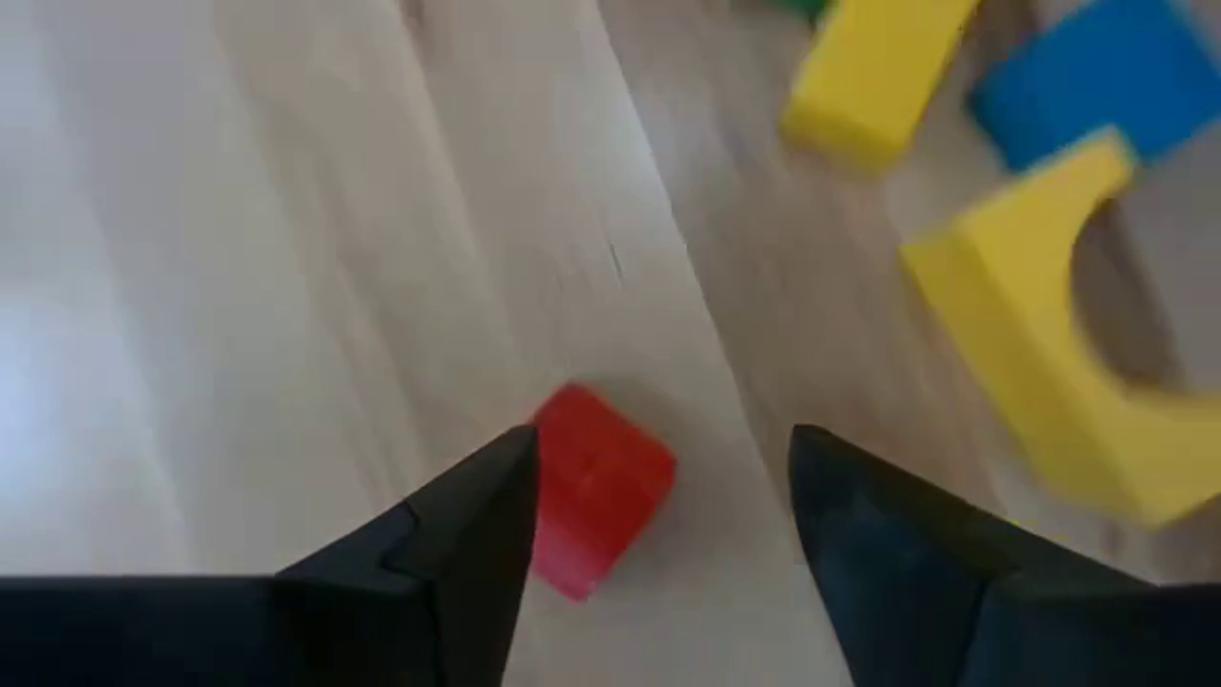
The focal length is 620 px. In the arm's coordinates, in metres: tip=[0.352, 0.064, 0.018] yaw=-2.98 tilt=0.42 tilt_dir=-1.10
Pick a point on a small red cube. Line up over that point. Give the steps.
Small red cube: pixel (596, 487)
Where the gripper would land: (678, 440)
Gap right in the image ~ -0.016 m
Gap up in the image ~ -0.009 m
Image right, in the arm's axes = (cos(yaw), sin(yaw)) = (cos(-2.98), sin(-2.98)) = (-0.987, -0.161)
Image up, in the arm's axes = (-sin(yaw), cos(yaw)) = (0.161, -0.987)
Move = gap right * image right + gap up * image up = -0.016 * (-0.987, -0.161) + (-0.009) * (0.161, -0.987) = (0.014, 0.011) m
New position = tip + move = (0.352, 0.064) + (0.014, 0.011) = (0.366, 0.075) m
Length of the move = sqrt(0.014**2 + 0.011**2) = 0.018 m
Lined up to begin with (within 0.02 m)? 0.018 < 0.02, so yes
